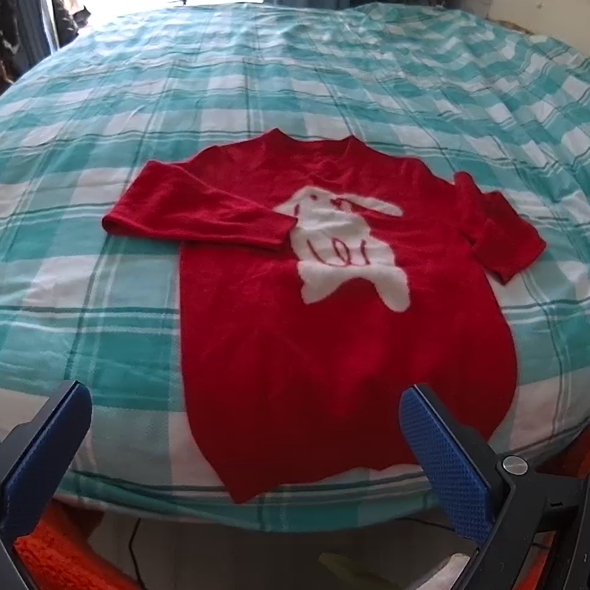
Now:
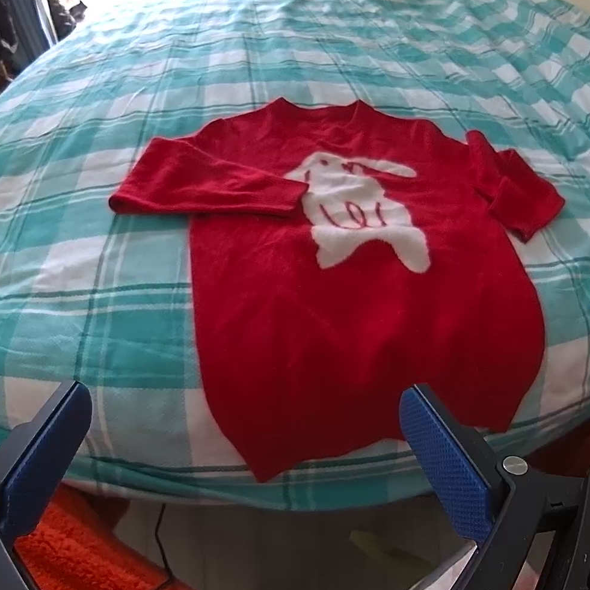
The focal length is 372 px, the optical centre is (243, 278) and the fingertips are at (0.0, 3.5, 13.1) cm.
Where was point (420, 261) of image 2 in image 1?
[400, 301]
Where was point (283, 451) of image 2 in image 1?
[260, 475]
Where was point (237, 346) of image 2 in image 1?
[222, 374]
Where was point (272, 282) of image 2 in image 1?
[257, 314]
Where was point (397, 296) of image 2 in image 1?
[377, 333]
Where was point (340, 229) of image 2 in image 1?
[326, 266]
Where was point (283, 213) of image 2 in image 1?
[271, 247]
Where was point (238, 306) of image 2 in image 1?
[224, 335]
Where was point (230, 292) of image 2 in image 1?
[217, 321]
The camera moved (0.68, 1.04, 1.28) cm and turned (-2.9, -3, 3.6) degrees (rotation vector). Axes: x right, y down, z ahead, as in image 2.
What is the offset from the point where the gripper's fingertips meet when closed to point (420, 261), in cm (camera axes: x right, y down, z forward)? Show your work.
Same point in image 1: (400, 301)
Lens distortion: too large to triangulate
Depth by eye: about 31.8 cm
Right of the camera: about 16.5 cm
Down from the camera: about -1.6 cm
Offset = (right, down, depth) - fingertips = (16.5, -1.6, 31.8) - (0.0, 3.5, 13.1) = (16.5, -5.1, 18.7) cm
Would closing now pinch that exact spot? no
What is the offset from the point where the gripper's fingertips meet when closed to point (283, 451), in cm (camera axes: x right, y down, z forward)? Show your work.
Same point in image 1: (260, 475)
Lens distortion: too large to triangulate
Depth by eye: about 25.9 cm
Right of the camera: about 3.0 cm
Down from the camera: about 13.1 cm
Offset = (right, down, depth) - fingertips = (3.0, 13.1, 25.9) - (0.0, 3.5, 13.1) = (3.0, 9.6, 12.8) cm
Would closing now pinch that exact spot? no
